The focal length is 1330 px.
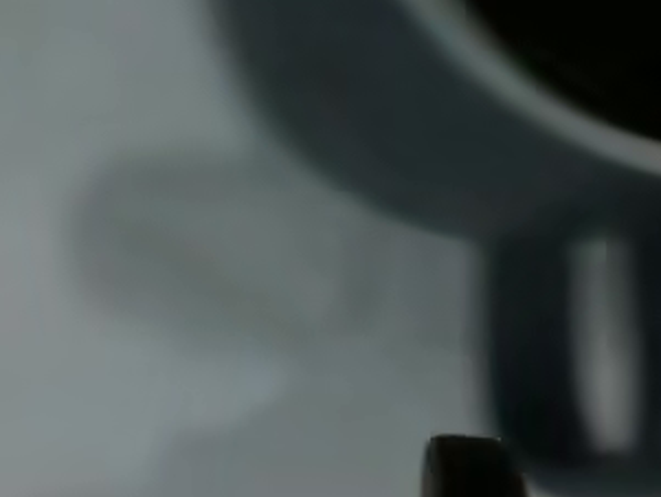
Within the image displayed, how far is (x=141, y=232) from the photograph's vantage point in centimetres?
22.3

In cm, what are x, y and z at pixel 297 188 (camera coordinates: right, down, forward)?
(-0.6, -1.0, 22.8)

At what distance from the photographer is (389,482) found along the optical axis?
23.2 centimetres

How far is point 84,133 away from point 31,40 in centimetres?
1.8

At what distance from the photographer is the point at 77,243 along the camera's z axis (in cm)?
22.1

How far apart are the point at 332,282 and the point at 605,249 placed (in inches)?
1.84

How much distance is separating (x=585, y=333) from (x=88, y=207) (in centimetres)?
8.7

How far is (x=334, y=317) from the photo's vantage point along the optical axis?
0.230 m

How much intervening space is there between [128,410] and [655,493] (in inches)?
3.58

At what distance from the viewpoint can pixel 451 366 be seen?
233mm

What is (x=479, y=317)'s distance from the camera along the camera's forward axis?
0.232 m

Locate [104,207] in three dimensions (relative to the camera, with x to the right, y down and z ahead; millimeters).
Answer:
(-38, -7, 222)

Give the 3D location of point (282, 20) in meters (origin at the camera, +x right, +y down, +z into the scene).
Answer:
(-0.008, -0.038, 0.220)

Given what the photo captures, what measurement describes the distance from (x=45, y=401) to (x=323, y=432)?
0.155ft

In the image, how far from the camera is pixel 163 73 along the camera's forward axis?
0.733ft

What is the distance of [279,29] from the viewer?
0.220 m

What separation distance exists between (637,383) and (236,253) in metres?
0.072

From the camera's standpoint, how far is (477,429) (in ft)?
0.763
